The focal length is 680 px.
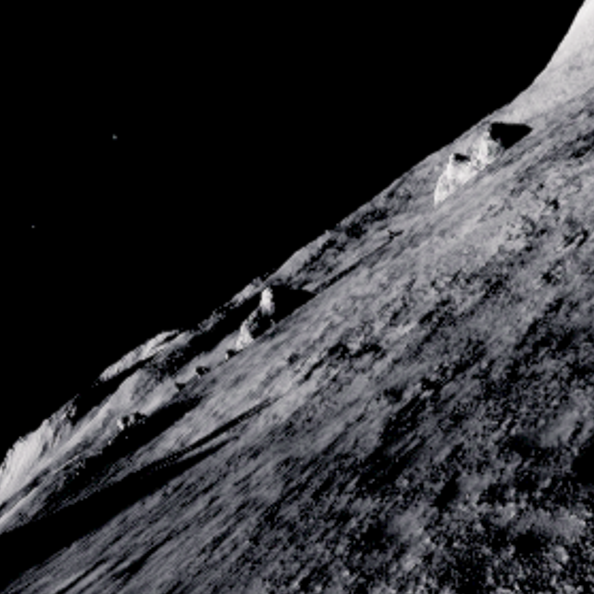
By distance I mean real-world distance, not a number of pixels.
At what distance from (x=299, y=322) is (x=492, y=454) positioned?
65.1 metres

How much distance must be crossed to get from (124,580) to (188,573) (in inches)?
120

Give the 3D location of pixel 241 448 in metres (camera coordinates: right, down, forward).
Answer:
(-1.90, 5.42, 23.87)

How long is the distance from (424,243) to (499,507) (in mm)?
53209

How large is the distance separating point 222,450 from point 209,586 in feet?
56.4

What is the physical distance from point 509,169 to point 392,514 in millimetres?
68565

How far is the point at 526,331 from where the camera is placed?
47.8 feet

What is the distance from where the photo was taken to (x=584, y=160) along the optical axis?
38536mm

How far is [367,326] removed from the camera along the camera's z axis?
3589 cm

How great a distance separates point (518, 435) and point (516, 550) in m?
3.15

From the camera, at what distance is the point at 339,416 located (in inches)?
727

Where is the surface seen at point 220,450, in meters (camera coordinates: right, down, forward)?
(-3.00, 6.22, 27.10)

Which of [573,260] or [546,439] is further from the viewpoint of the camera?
[573,260]

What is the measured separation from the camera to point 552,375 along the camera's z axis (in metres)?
10.3

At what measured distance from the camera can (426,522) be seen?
7.33 m

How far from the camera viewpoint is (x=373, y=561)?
7.11 m

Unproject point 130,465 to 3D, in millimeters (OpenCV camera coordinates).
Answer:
(-12104, 12638, 50541)

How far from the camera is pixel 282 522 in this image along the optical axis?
10904 millimetres

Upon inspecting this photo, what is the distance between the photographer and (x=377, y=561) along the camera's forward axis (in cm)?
704
